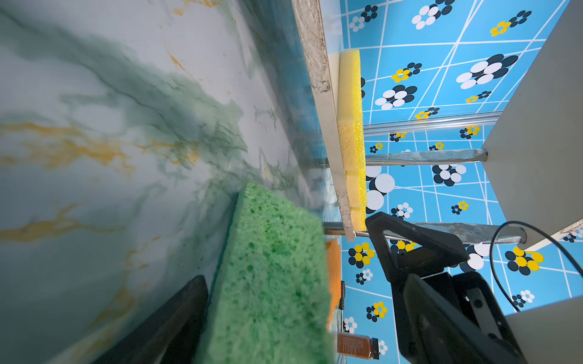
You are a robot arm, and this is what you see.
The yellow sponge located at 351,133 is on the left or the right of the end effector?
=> right
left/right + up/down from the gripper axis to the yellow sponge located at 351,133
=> right: 4 cm and up: 3 cm
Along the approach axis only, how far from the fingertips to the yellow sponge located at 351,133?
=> 12 cm
